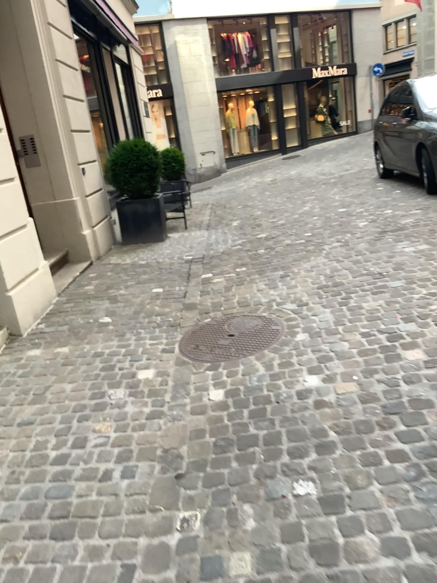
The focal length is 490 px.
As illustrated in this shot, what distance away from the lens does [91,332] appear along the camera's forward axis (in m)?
3.59

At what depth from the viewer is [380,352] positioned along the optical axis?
2596mm

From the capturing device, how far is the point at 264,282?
4.09 m

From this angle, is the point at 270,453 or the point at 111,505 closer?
the point at 111,505

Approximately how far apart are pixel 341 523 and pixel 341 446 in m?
0.39

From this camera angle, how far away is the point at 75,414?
2.54 metres

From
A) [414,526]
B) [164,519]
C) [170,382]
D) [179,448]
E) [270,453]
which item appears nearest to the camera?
[414,526]

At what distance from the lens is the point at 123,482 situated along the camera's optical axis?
2.03 metres

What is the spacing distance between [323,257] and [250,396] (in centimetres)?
219

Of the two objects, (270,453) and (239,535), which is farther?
(270,453)

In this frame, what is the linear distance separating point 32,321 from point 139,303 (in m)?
0.85

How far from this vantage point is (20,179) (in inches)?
152

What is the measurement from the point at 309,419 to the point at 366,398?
11.3 inches

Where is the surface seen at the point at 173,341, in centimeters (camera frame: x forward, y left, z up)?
(331, 30, -38)

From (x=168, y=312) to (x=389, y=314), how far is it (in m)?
1.66

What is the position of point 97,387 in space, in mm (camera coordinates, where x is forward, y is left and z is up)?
(2789, 681, -581)

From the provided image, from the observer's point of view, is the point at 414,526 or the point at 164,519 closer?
the point at 414,526

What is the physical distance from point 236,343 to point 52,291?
197cm

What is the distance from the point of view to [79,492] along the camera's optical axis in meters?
2.00

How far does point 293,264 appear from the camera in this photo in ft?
14.4

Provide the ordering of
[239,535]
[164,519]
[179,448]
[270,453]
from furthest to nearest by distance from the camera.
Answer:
[179,448]
[270,453]
[164,519]
[239,535]

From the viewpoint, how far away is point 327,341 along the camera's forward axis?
2852 millimetres

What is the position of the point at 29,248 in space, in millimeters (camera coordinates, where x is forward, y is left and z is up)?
(3842, 1473, 289)
